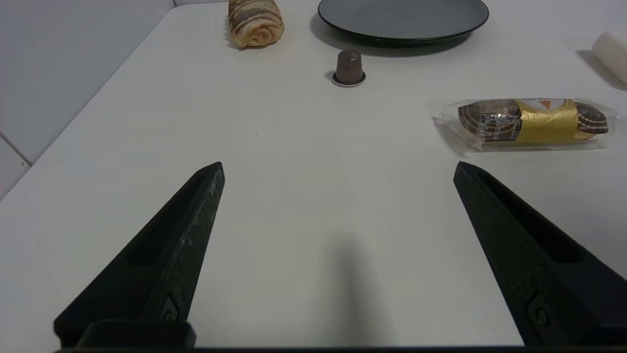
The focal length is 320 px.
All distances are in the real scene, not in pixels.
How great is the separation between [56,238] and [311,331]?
0.19 metres

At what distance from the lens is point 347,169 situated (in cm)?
24.9

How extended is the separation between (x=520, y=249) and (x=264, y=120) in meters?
0.25

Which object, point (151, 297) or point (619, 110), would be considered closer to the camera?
point (151, 297)

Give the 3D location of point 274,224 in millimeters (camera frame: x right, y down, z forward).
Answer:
(-25, 35, 218)

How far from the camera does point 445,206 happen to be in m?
0.22

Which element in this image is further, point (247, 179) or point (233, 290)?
point (247, 179)

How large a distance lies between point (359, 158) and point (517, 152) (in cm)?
12.6

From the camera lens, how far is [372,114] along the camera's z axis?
0.29 m

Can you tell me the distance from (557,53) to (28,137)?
1.786ft

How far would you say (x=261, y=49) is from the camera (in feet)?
1.32

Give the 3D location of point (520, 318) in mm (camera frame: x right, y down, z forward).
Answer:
(56, 39, 84)

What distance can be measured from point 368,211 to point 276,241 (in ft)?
0.22

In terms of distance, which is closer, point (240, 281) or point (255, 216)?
point (240, 281)

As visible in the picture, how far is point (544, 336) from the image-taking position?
7.5 cm

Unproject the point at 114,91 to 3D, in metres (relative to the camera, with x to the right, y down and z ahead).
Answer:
(-0.220, -0.093, 0.353)

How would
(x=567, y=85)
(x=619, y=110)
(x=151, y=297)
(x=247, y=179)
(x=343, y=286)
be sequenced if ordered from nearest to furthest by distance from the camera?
1. (x=151, y=297)
2. (x=343, y=286)
3. (x=247, y=179)
4. (x=619, y=110)
5. (x=567, y=85)

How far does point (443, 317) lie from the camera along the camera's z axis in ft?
0.56

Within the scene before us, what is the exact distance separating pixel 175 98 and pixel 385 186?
23.9 centimetres

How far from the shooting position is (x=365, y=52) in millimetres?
381

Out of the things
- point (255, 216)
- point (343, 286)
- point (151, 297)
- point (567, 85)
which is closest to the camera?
point (151, 297)

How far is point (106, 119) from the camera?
1.035 feet

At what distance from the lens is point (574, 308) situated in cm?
6.6
